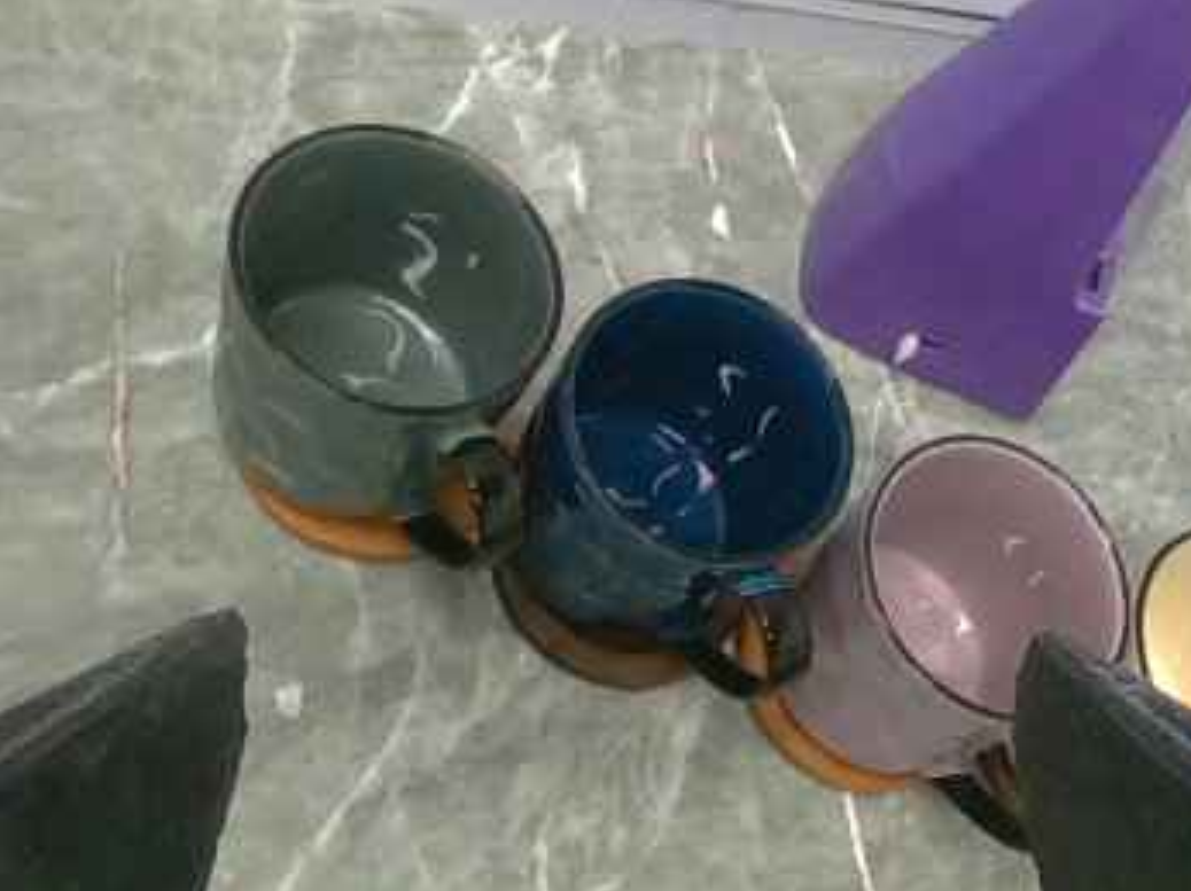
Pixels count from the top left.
Q1. Were the dark green-grey cup at x=390, y=314 and the navy cup at x=690, y=455 swapped, would the camera then see the dark green-grey cup at x=390, y=314 to the right or left of the navy cup at x=690, y=455?
A1. Right

Q2. Reading across the image the way English is read, which one comes earlier, the navy cup at x=690, y=455 or the dark green-grey cup at x=390, y=314?
A2. The dark green-grey cup

